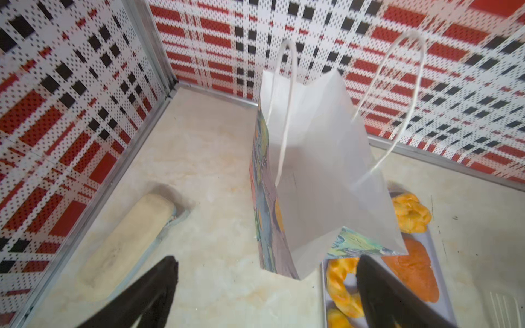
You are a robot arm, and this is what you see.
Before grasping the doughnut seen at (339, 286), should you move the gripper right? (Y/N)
Y
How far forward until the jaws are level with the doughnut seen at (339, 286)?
15.1 cm
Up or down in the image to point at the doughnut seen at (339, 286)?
Down
